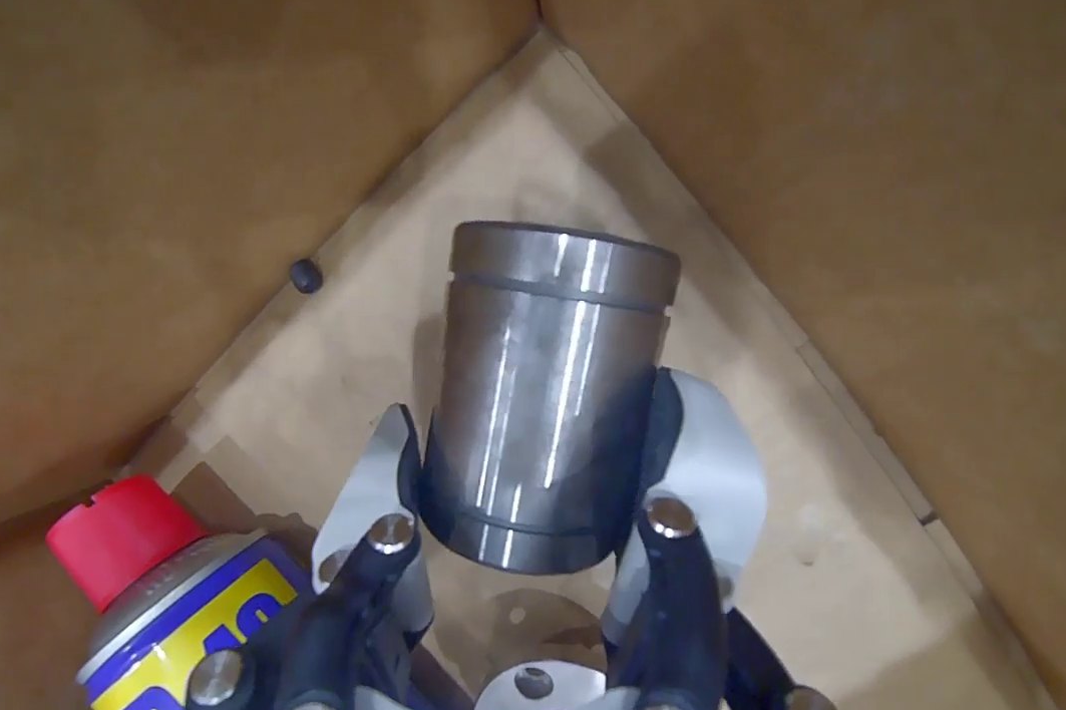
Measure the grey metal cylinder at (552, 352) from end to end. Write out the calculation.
True size ≈ 6.7 cm
Edge pixels: (524, 573), (569, 231)
Size in the image = √((569 - 524)² + (573 - 231)²) = 345 px
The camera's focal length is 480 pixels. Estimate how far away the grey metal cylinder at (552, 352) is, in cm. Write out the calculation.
Distance = focal length × true size / size in the image = 480 × 6.7 / 345 = 9.3 cm
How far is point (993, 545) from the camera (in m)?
0.106
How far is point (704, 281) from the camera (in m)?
0.127
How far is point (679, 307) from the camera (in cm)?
13.0
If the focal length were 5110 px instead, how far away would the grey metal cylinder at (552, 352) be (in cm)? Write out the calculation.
Distance = focal length × true size / size in the image = 5110 × 6.7 / 345 = 99.2 cm
